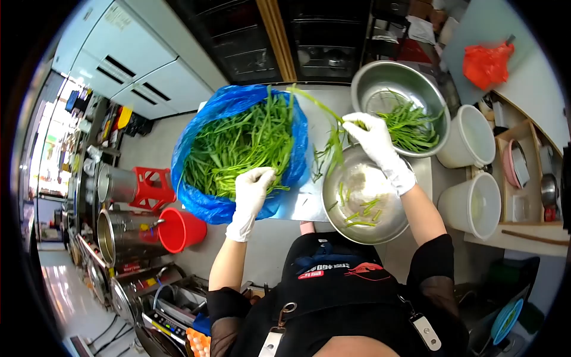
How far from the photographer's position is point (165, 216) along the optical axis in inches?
44.86

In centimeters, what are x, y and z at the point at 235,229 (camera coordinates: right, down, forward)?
(-12.1, 8.2, 33.8)

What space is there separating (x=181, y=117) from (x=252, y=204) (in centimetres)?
199.4

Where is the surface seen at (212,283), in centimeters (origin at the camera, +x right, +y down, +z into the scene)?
(-18.3, 20.7, 32.7)

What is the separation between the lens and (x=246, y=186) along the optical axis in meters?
0.349

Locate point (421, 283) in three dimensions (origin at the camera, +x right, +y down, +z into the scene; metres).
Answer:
(0.220, 0.170, 0.234)

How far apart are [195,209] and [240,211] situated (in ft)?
0.670

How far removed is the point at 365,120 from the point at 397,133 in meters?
0.321

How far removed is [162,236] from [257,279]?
2.880ft

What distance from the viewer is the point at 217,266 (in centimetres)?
33.6

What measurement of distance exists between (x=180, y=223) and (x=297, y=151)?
44.37 inches

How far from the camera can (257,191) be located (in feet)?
1.149

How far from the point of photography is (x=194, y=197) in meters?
0.464

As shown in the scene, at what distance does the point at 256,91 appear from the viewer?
19.08 inches

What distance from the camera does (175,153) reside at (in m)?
0.418

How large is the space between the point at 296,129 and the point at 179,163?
0.355 metres

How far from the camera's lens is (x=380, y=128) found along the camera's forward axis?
0.291 meters

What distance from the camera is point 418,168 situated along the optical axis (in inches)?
22.58
